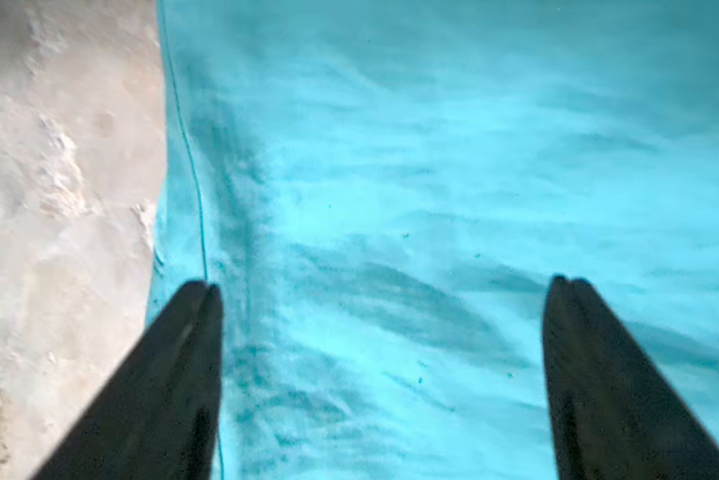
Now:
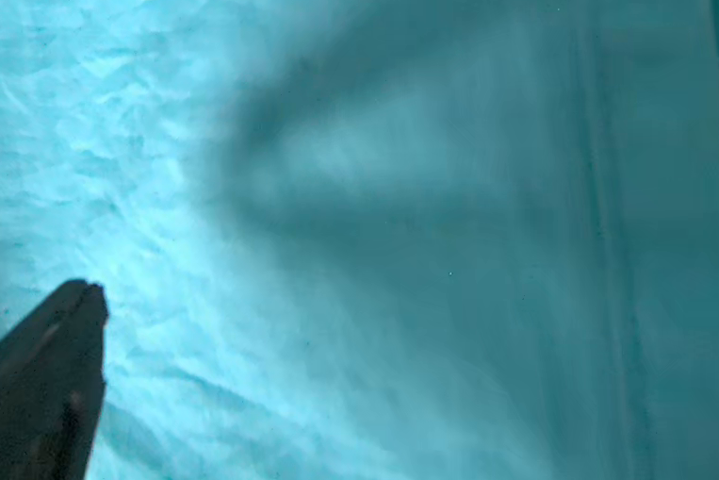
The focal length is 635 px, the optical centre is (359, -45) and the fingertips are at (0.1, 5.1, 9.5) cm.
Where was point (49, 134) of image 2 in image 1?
[493, 63]
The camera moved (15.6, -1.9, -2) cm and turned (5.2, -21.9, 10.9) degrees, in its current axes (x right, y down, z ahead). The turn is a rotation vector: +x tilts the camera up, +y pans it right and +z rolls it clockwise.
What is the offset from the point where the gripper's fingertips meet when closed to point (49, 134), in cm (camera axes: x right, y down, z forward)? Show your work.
Same point in image 1: (493, 63)
Lens distortion: small
Corrected for the turn = (493, 63) rotated by (-5.2, 21.9, -10.9) degrees = (819, 90)
Parallax in x = 819 - 49 = 770 px
Pixels from centre = 819 - 359 = 460 px
Depth = (focal length × move right - pixels from centre × move ahead) / parallax = (635 × 15.6 - 460 × (-2)) / 770 = (9906 - (-920)) / 770 = 10826 / 770 = 14.1 cm
Right of the camera ≈ -6.9 cm
Down from the camera ≈ 3.7 cm
Offset = (right, down, depth) - fingertips = (-6.9, 3.7, 14.1) - (0.1, 5.1, 9.5) = (-7.0, -1.4, 4.6) cm
Between the fingers? no
